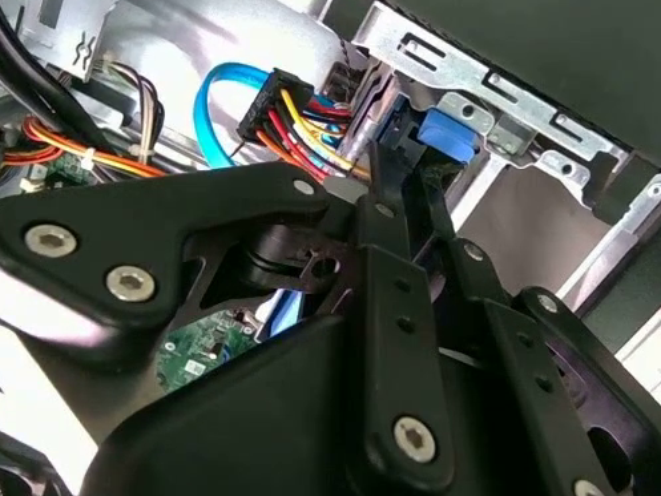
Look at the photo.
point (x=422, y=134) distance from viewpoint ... 0.150 meters
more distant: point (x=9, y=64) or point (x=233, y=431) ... Point (x=9, y=64)
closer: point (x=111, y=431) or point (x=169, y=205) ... Point (x=111, y=431)
